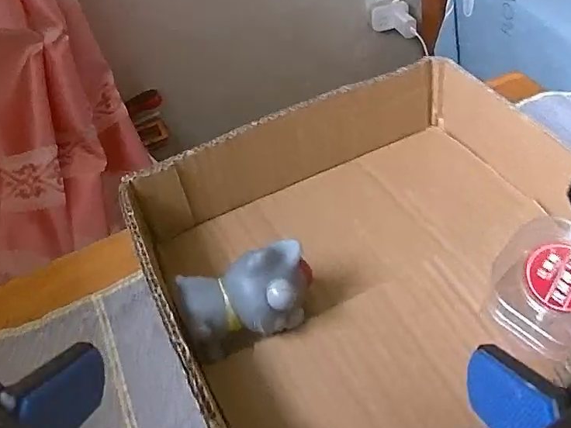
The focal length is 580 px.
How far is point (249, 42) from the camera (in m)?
1.167
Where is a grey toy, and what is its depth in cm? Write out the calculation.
Position in the image: (260, 292)
Edges: (235, 260), (261, 335)
Size in pixels = √((261 − 235)² + (335 − 260)²) = 79 px
Real size ≈ 4.2 cm
Distance from the camera = focal length × real size ÷ size in pixels = 580 × 4.2 ÷ 79 = 30.8 cm
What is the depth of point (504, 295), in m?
0.282
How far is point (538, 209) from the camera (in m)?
0.365
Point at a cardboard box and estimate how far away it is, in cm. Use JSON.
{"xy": [406, 177], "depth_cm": 41.5}
